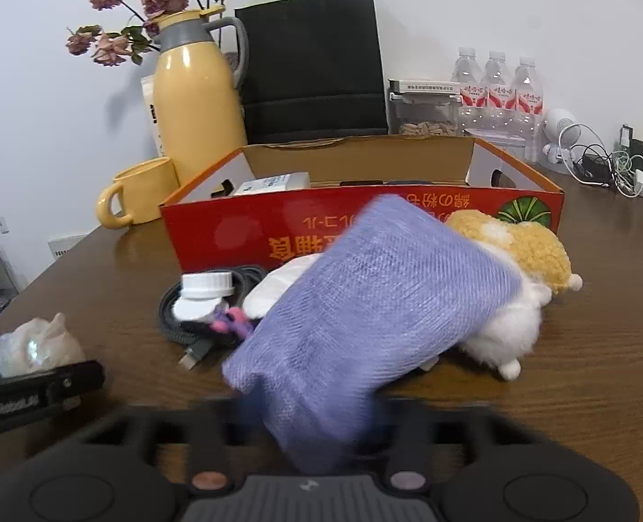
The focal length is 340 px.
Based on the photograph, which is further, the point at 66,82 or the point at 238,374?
the point at 66,82

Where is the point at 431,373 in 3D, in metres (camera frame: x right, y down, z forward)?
(0.060, 0.060, 0.169)

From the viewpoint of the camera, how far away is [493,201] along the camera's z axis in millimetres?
219

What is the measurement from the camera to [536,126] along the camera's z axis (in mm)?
517

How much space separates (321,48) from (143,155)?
528 mm

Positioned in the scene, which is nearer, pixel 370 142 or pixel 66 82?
pixel 370 142

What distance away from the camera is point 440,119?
495mm

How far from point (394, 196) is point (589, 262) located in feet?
0.750

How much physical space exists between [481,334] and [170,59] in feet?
1.700

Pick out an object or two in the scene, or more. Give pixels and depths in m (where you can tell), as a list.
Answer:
- coiled black braided cable (167, 320)
- open red cardboard box (237, 229): 0.250 m
- lilac woven cloth pouch (372, 310)
- white-and-tan plush toy (509, 331): 0.134 m

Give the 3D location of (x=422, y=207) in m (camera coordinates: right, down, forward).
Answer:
(0.070, -0.038, 0.227)

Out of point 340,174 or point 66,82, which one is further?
point 66,82

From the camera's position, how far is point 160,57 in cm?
40.6

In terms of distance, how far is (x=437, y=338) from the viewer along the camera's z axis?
12.8 cm

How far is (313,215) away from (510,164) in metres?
0.223

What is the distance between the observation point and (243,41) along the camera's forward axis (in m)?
0.410

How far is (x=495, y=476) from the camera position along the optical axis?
0.160ft

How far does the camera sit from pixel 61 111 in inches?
27.79
